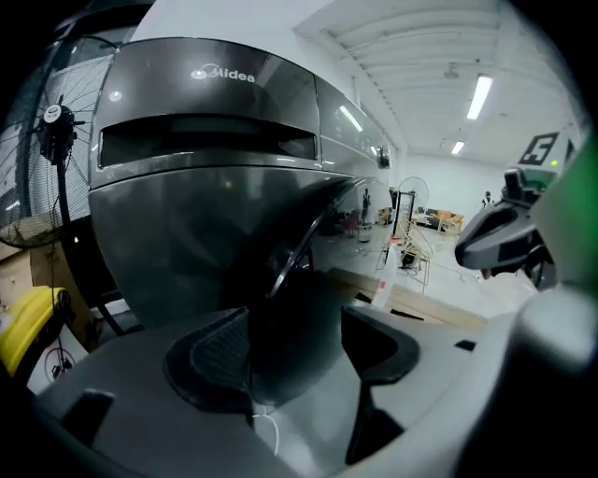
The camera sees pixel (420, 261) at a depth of 1.80 m.
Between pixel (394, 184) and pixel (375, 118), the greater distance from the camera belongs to pixel (394, 184).
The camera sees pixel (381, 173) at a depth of 0.32 m.
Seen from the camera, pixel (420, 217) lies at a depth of 4.00 m.
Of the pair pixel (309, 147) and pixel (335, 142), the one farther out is pixel (335, 142).
